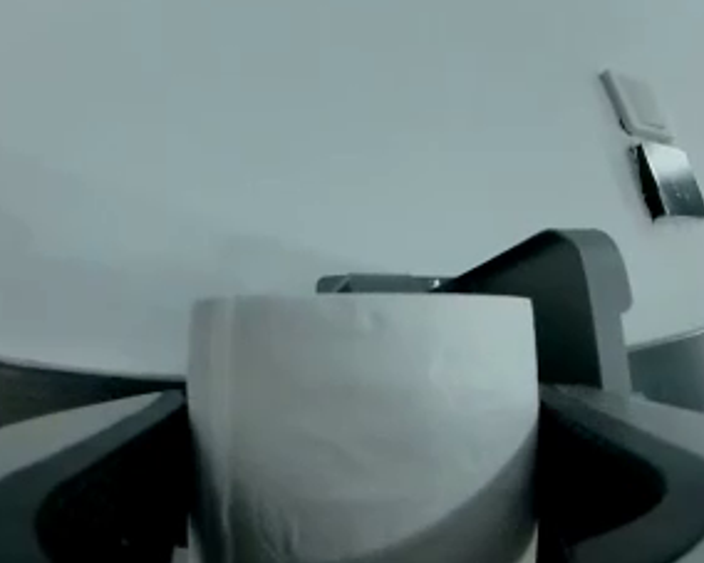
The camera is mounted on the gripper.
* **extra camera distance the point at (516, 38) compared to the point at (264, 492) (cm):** 27
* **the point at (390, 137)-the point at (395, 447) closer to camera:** point at (395, 447)
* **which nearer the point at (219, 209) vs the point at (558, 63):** point at (219, 209)
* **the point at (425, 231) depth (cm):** 26
